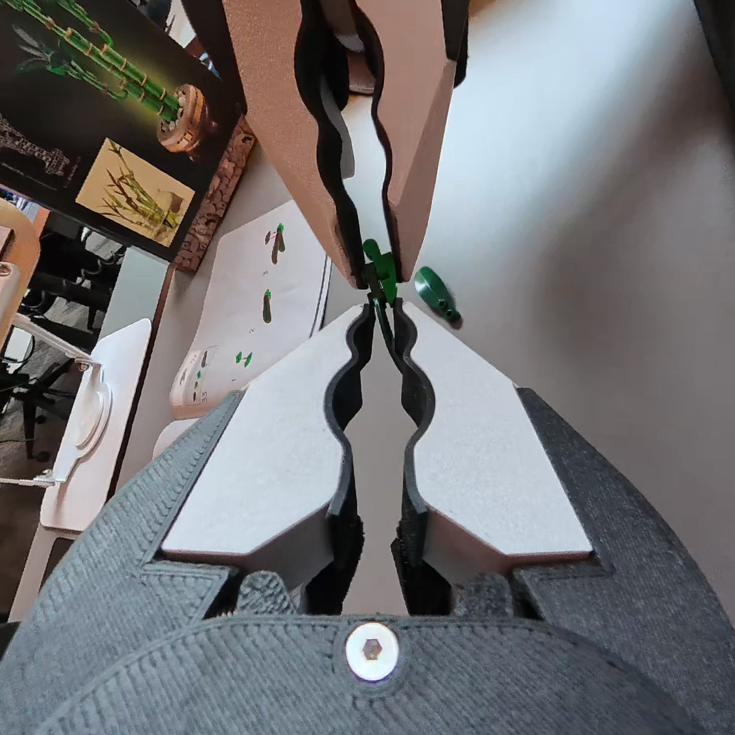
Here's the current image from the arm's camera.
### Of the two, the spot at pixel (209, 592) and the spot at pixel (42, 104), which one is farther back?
the spot at pixel (42, 104)

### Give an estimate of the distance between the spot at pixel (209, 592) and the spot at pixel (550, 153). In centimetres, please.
25.2 centimetres

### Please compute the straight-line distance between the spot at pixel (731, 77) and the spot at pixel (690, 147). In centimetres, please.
2.7 centimetres

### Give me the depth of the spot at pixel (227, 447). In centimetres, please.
8.4 centimetres

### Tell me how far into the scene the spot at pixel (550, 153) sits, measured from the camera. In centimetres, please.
22.8 centimetres

